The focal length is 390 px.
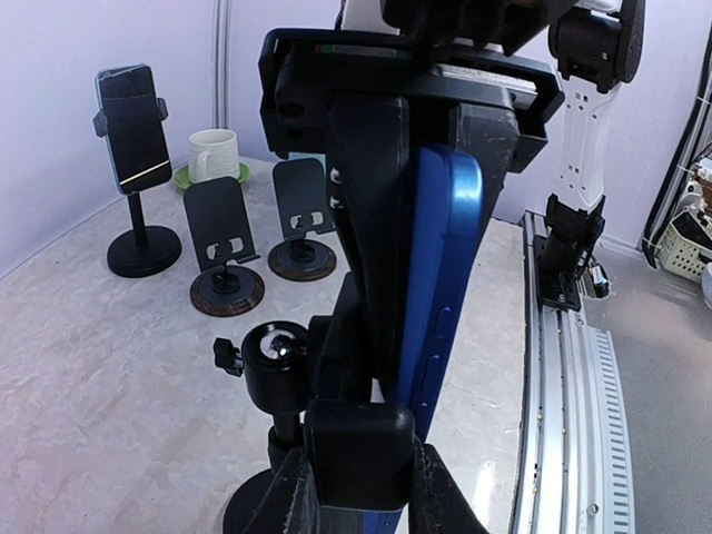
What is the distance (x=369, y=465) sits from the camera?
0.254ft

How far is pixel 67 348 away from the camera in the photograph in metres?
0.353

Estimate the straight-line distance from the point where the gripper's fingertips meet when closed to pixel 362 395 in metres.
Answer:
0.018

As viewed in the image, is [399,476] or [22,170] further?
[22,170]

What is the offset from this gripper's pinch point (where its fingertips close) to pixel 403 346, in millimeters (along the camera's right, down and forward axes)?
(10, -31, 2)

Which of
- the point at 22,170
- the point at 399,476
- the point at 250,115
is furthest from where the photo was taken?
the point at 250,115

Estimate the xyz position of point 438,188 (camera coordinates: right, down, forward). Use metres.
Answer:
(0.017, -0.016, 0.078)

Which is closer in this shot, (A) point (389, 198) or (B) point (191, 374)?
(A) point (389, 198)

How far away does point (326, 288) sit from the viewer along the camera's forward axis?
0.497 meters

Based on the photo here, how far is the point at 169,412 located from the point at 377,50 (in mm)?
347

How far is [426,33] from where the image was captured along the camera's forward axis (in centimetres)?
9.0

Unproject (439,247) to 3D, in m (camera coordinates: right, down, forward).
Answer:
(0.016, -0.004, 0.075)

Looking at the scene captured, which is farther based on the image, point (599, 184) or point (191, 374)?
point (599, 184)

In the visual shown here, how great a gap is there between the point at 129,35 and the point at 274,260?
19.88 inches

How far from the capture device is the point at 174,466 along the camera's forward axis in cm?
27.9

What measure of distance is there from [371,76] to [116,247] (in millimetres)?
526

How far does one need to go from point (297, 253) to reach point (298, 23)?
1.718 feet

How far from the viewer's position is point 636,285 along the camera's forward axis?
1.929 feet

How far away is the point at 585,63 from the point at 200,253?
457 millimetres

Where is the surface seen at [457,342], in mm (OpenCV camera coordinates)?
(117, 87, 444)

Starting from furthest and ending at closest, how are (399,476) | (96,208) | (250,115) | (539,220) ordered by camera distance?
(250,115) > (539,220) > (96,208) > (399,476)

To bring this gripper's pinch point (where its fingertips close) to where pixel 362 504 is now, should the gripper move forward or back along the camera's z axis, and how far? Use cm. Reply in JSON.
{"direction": "back", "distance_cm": 2.8}

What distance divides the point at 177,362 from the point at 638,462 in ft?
1.643

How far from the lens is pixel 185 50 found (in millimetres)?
687

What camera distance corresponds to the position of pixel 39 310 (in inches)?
15.23

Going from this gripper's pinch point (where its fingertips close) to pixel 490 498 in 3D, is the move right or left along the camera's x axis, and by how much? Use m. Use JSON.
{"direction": "right", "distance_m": 0.113}

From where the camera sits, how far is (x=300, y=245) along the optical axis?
53.6cm
